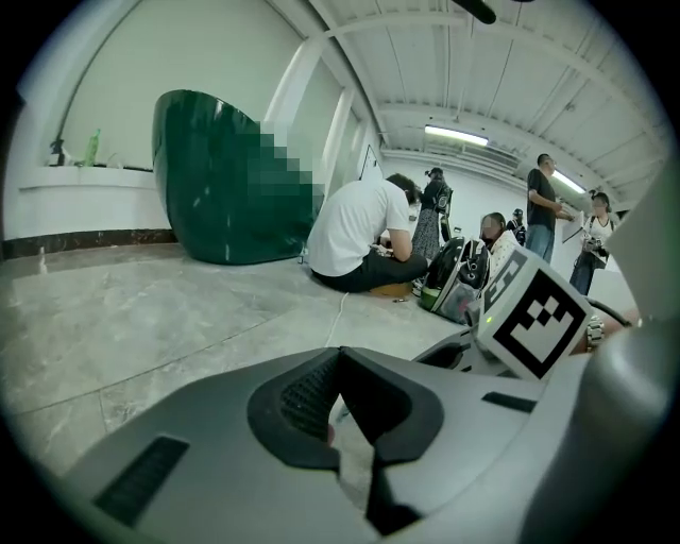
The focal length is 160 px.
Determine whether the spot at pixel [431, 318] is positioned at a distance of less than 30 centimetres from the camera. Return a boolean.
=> false
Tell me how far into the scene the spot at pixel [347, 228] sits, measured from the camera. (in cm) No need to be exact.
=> 67
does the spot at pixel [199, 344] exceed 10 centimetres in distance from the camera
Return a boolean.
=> true
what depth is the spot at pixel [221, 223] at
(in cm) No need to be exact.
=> 58
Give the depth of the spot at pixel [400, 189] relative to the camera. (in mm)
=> 696
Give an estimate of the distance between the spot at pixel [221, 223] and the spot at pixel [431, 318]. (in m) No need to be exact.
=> 1.05
